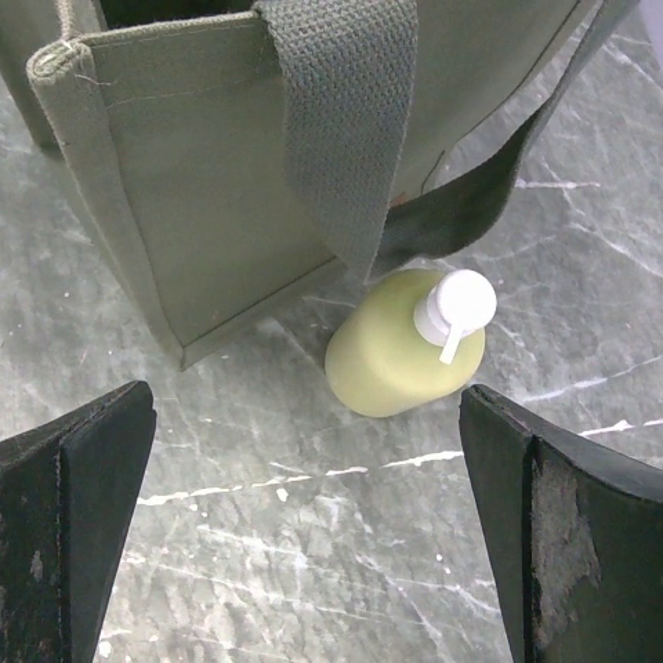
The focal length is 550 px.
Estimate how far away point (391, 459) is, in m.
0.400
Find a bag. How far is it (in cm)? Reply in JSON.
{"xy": [231, 151], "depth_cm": 18.5}
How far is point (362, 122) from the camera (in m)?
0.152
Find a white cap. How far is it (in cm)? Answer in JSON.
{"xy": [459, 307], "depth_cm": 25.6}
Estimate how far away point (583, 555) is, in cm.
8.2
